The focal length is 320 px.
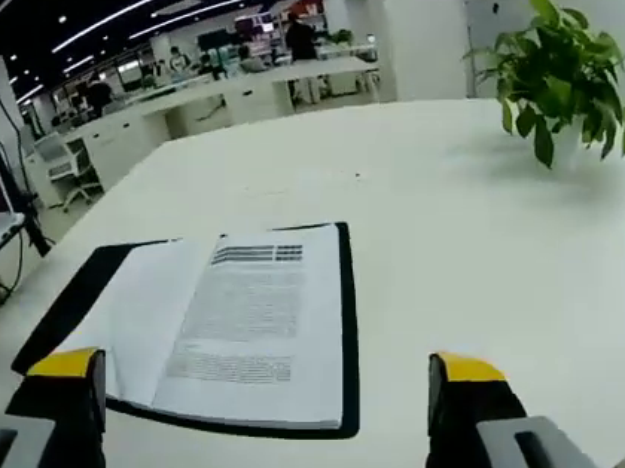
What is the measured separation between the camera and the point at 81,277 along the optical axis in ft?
1.488

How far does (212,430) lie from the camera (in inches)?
9.34

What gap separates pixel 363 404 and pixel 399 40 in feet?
9.222

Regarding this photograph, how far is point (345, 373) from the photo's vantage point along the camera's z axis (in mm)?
276

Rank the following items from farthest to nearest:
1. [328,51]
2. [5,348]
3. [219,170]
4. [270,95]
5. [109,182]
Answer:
[328,51] → [109,182] → [270,95] → [219,170] → [5,348]

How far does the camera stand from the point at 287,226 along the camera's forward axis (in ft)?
1.638

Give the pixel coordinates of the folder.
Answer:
(226, 306)

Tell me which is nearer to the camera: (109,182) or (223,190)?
(223,190)

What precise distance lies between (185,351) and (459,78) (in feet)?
10.152

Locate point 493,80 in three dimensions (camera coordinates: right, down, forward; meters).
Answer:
(2.040, -1.598, 2.717)

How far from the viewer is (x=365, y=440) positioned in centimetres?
22.1

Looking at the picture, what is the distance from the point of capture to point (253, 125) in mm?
1078

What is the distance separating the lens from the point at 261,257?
16.86 inches

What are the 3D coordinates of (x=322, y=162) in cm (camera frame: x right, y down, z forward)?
(2.4, -16.0, 69.5)

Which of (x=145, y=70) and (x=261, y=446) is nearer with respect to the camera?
(x=261, y=446)

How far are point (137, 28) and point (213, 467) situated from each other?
268.82 inches

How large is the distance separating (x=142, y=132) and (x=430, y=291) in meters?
2.676

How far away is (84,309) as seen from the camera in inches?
15.03
